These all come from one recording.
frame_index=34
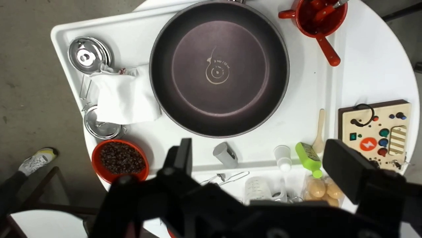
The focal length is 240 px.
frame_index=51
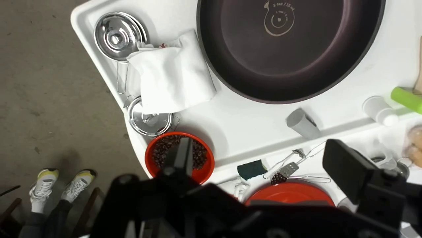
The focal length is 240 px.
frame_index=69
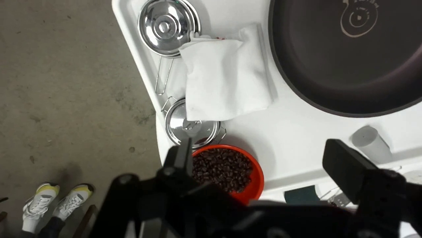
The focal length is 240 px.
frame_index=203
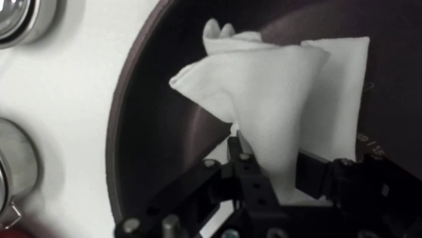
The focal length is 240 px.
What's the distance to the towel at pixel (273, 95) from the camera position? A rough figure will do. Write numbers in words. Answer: one hundred twenty-seven millimetres
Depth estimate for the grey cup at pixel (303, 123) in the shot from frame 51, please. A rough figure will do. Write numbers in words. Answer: five hundred thirteen millimetres
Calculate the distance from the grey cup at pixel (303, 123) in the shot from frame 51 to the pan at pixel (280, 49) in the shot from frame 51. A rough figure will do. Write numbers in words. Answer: one hundred sixty-two millimetres
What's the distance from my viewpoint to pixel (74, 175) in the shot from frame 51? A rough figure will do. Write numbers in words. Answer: one thousand six hundred ninety-five millimetres
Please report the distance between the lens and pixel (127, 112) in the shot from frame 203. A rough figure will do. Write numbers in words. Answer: one hundred forty-five millimetres
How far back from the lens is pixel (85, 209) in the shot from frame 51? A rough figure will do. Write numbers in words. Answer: one thousand five hundred fifty-four millimetres
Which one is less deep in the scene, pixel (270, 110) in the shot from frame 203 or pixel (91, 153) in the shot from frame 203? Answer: pixel (270, 110) in the shot from frame 203
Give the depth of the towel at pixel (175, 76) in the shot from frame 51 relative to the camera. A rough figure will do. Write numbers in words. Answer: four hundred eighty-seven millimetres
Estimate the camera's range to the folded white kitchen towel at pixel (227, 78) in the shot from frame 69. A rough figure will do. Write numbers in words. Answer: four hundred three millimetres
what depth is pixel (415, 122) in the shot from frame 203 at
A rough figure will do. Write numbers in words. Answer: one hundred sixty-five millimetres
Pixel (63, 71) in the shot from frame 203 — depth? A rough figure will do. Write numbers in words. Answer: two hundred twenty-one millimetres
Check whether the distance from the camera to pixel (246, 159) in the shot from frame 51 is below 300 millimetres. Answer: no
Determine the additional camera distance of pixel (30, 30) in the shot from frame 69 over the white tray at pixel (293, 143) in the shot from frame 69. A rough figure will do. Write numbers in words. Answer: seven hundred eight millimetres
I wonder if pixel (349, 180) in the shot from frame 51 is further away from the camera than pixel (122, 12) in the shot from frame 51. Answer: no
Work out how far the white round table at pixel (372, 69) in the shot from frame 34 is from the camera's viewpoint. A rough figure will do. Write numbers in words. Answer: five hundred sixty-two millimetres
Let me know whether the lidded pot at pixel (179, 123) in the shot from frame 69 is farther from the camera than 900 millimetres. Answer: no
